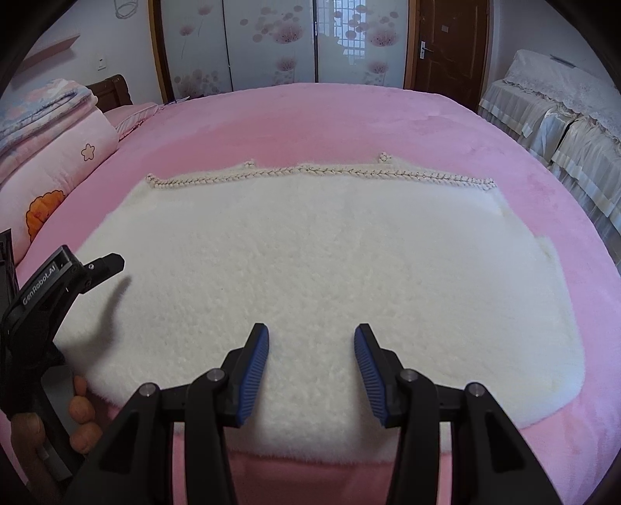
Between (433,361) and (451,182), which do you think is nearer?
(433,361)

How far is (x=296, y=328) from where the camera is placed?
0.537 ft

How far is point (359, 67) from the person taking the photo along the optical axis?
1320mm

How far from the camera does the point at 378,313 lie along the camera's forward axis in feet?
0.550

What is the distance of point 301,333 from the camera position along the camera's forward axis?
161mm

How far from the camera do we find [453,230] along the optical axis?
0.216 metres

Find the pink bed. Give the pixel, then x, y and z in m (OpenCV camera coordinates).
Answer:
(310, 117), at (-0.002, -0.370, 0.503)

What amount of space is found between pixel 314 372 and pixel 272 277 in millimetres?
85

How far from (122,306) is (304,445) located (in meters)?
0.197

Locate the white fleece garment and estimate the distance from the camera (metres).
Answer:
(318,272), 0.195 metres

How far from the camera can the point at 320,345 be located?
156mm

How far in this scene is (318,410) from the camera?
4.99 inches

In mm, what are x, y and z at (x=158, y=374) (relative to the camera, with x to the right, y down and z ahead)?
(-114, 80, 136)

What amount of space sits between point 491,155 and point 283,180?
1.627 ft

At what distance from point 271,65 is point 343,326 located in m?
2.039

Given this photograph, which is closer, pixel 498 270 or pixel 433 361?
pixel 433 361

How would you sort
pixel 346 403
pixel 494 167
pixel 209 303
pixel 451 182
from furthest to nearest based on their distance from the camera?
pixel 494 167, pixel 451 182, pixel 209 303, pixel 346 403

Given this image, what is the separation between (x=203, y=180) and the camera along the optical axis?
11.51 inches

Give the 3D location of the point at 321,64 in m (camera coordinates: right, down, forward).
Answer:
(0.079, -1.558, 1.330)
